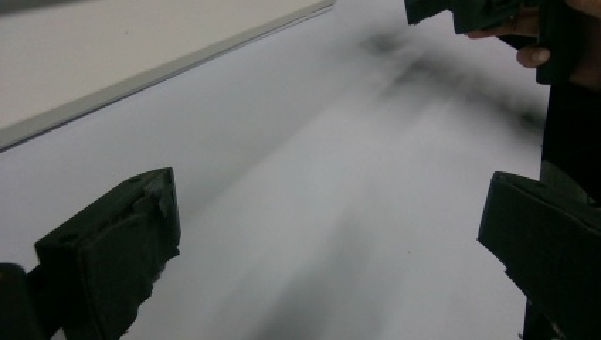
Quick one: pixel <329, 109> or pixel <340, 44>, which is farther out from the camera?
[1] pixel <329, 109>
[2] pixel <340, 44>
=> 2
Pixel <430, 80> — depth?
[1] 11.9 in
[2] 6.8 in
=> 1
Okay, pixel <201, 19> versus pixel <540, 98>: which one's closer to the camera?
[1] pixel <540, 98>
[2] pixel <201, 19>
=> 2
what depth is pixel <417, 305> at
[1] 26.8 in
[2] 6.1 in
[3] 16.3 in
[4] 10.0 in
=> 2
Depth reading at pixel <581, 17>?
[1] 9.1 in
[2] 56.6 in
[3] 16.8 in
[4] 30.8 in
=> 1
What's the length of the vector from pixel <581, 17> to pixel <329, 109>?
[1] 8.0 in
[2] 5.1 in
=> 1
